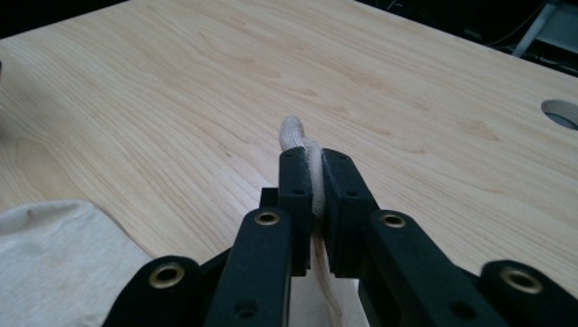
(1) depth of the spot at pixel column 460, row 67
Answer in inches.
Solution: 13.7 inches
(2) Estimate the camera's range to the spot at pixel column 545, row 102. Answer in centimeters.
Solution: 31.4 centimeters
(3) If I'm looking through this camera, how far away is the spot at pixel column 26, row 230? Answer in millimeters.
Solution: 190 millimeters
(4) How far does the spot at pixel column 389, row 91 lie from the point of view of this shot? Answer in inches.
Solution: 12.2 inches
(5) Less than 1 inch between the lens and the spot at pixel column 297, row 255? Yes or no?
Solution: No
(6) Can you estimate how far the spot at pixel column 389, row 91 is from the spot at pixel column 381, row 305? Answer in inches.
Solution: 11.0 inches
